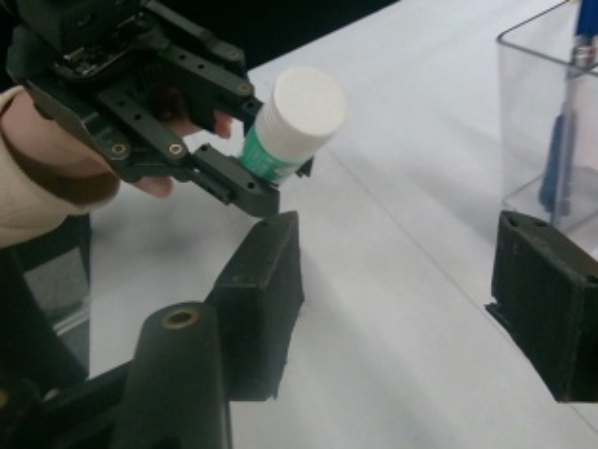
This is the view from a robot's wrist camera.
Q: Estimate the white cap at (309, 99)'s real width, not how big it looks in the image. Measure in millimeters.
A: Roughly 25 mm.
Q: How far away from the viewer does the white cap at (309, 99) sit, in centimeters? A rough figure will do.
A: Roughly 16 cm.
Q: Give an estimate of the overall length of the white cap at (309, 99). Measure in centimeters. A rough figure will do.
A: Roughly 4 cm.
